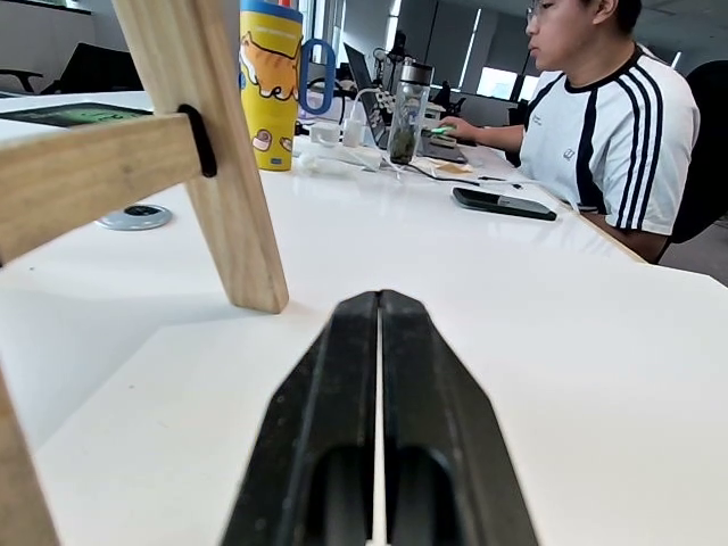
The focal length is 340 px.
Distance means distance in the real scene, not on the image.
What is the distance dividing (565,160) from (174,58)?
0.892 metres

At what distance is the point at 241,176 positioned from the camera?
167 mm

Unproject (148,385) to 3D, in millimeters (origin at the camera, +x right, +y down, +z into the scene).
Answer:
(-103, 44, 160)

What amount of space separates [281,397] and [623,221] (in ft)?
2.851

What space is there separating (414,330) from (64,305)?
0.724 feet

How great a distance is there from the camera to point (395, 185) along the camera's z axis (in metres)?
0.573

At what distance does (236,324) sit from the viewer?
0.682 ft

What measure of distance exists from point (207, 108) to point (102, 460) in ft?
0.480

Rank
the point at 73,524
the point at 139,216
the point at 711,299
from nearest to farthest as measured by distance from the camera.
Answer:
the point at 73,524 → the point at 139,216 → the point at 711,299

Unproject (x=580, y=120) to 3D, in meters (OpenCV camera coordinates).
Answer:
(0.481, -0.387, 0.789)

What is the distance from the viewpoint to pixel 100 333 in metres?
0.183

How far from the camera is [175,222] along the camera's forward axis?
0.313 meters

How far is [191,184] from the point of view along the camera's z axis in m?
0.174

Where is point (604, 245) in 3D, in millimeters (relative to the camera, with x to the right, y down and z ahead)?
(323, -61, 476)

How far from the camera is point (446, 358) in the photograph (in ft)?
0.223

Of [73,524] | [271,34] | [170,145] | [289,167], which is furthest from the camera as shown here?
[289,167]

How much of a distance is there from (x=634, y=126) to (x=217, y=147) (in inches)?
33.59

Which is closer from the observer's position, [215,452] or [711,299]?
[215,452]

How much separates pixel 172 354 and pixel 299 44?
18.31 inches

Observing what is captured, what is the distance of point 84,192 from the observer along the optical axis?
0.106 m

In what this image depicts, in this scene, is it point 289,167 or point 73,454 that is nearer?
point 73,454

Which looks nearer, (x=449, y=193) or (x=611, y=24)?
(x=449, y=193)

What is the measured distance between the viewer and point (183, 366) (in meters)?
0.173
